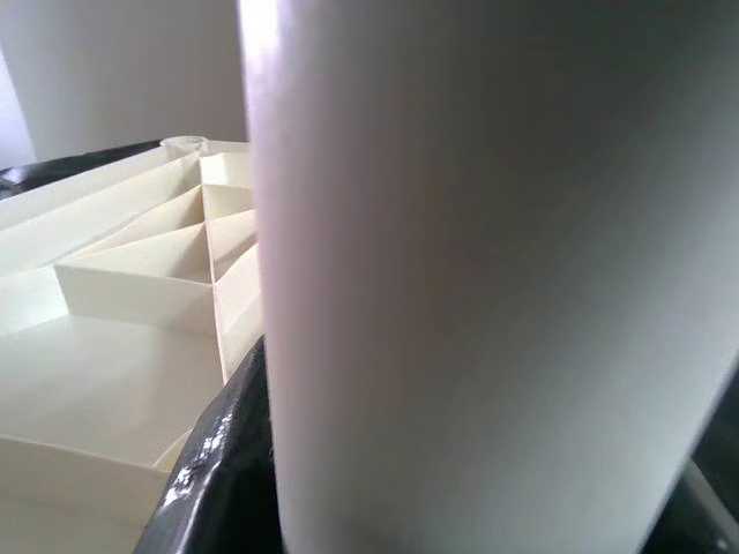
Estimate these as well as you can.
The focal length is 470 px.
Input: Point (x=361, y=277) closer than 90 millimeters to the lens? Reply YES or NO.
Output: YES
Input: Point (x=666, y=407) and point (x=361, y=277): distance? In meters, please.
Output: Approximately 0.040 meters
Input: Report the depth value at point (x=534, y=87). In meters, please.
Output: Approximately 0.038 meters
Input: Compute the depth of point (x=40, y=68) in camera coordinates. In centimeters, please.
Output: Approximately 81.8 centimeters
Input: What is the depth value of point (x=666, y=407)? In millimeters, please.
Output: Approximately 55 millimeters
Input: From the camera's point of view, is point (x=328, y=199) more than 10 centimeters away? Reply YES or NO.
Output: NO
